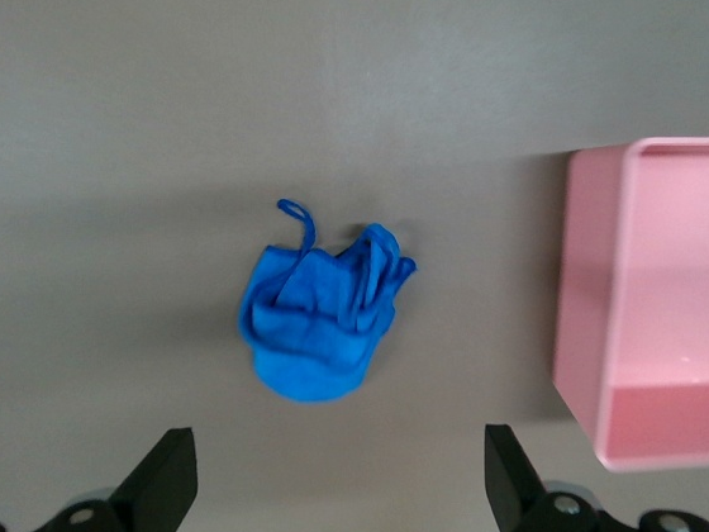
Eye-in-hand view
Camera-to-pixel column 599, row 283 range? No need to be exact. About 35 cm.
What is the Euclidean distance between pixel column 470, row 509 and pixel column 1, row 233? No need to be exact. About 48 cm.
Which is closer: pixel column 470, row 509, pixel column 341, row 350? Pixel column 341, row 350.
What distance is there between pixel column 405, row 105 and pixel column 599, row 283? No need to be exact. About 20 cm.
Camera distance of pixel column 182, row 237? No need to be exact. About 40 cm.
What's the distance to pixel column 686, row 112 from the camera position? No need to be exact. About 39 cm.
